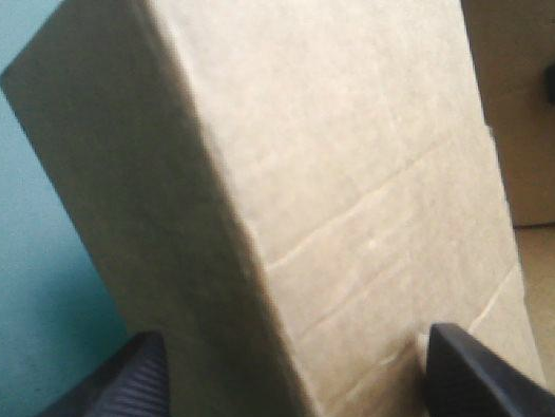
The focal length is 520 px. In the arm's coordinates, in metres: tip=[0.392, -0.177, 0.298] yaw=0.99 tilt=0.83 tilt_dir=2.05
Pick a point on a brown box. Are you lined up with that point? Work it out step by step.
Brown box: at (348, 190)
Where the gripper would land, going straight down: (298, 364)
Error right in the image: about 0.000 m
Error up in the image: about 0.033 m
Image right, in the arm's axes = (cos(yaw), sin(yaw)) = (cos(0.99), sin(0.99)) = (0.549, 0.836)
Image up, in the arm's axes = (-sin(yaw), cos(yaw)) = (-0.836, 0.549)
Move = error right * image right + error up * image up = 0.000 * (0.549, 0.836) + 0.033 * (-0.836, 0.549) = (-0.028, 0.018) m
Goal = tip + move = (0.392, -0.177) + (-0.028, 0.018) = (0.364, -0.159) m
Distance to move = sqrt((-0.028)^2 + 0.018^2) = 0.033 m
Lined up (within 0.02 m)? 0.033 >= 0.02, so no
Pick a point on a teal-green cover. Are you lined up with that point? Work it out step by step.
Teal-green cover: at (21, 265)
Where the gripper would land, going straight down: (298, 364)
Error right in the image: about -0.059 m
Error up in the image: about 0.074 m
Image right, in the arm's axes = (cos(yaw), sin(yaw)) = (cos(0.99), sin(0.99)) = (0.549, 0.836)
Image up, in the arm's axes = (-sin(yaw), cos(yaw)) = (-0.836, 0.549)
Move = error right * image right + error up * image up = -0.059 * (0.549, 0.836) + 0.074 * (-0.836, 0.549) = (-0.094, -0.009) m
Goal = tip + move = (0.392, -0.177) + (-0.094, -0.009) = (0.298, -0.186) m
Distance to move = sqrt((-0.094)^2 + (-0.009)^2) = 0.094 m
Lined up (within 0.02 m)? 0.094 >= 0.02, so no
